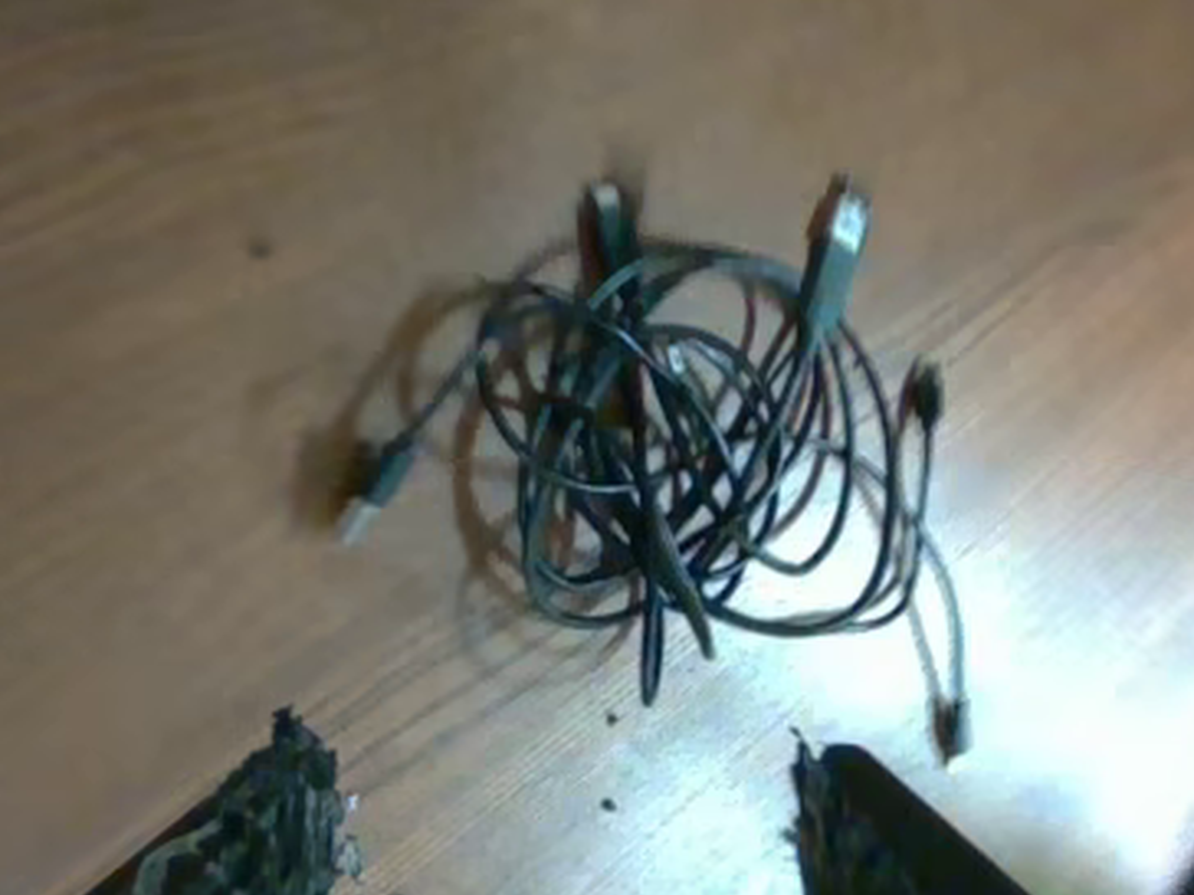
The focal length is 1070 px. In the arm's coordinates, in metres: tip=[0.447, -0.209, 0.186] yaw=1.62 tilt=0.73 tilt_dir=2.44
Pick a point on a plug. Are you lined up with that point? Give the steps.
Plug: at (388, 463)
Spot straight below the gripper: (176, 585)
Offset right in the picture ≈ 0.054 m
Offset up in the picture ≈ 0.031 m
Picture right, in the arm's axes = (cos(yaw), sin(yaw)) = (cos(1.62), sin(1.62)) = (-0.049, 0.999)
Picture up, in the arm's axes = (-sin(yaw), cos(yaw)) = (-0.999, -0.049)
Move = offset right * picture right + offset up * picture up = 0.054 * (-0.049, 0.999) + 0.031 * (-0.999, -0.049) = (-0.034, 0.052) m
New position = tip + move = (0.447, -0.209) + (-0.034, 0.052) = (0.413, -0.157) m
Length of the move = sqrt((-0.034)^2 + 0.052^2) = 0.062 m
Lined up (within 0.02 m)? 0.062 >= 0.02, so no
